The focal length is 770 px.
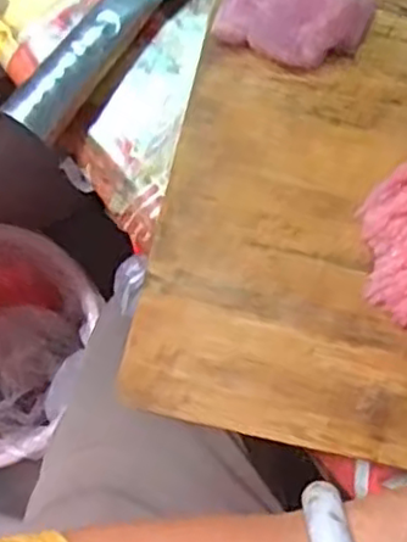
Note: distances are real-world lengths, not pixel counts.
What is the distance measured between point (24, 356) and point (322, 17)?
710 mm

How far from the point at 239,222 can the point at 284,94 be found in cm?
7.6

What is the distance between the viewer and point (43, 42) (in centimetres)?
46.0

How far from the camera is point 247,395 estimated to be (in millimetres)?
390

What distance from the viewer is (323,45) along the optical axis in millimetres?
411

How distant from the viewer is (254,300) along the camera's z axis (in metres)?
0.400

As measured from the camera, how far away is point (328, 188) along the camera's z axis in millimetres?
411

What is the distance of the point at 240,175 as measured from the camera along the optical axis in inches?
16.36

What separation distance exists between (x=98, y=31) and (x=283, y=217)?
0.484 ft

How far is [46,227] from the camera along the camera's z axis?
95.1 centimetres

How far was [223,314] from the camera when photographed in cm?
39.9

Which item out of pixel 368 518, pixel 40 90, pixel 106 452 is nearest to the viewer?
pixel 368 518

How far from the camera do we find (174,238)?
1.342 ft

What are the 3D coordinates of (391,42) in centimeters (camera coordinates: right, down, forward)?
(10.5, -12.7, 42.5)

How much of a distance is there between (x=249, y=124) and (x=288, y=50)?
0.045 meters

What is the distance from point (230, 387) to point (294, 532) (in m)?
0.136

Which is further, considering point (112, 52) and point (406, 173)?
point (112, 52)

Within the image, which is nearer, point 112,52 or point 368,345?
point 368,345

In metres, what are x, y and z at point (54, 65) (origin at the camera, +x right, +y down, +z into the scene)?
(-0.082, -0.113, 0.431)

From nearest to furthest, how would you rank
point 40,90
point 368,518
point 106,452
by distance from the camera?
point 368,518 → point 40,90 → point 106,452

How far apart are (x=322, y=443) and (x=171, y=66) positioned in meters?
0.232

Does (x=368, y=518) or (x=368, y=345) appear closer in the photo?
(x=368, y=518)

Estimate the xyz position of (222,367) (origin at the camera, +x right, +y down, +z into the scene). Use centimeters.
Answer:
(1.0, 5.0, 39.5)
